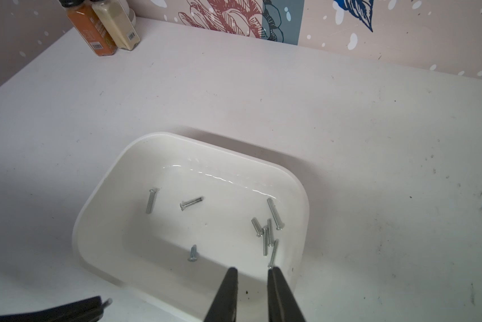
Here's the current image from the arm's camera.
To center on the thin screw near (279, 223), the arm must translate right.
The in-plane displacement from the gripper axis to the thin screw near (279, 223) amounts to 3.9 cm to the right and 9.4 cm down.
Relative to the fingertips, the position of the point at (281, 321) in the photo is lower.
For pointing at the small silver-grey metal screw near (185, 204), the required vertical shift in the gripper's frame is down.
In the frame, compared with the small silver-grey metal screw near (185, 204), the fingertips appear lower.
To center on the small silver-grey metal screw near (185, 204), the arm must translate left.
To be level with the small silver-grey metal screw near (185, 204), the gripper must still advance 16.5 cm.
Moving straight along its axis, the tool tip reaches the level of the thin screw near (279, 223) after 14.3 cm.
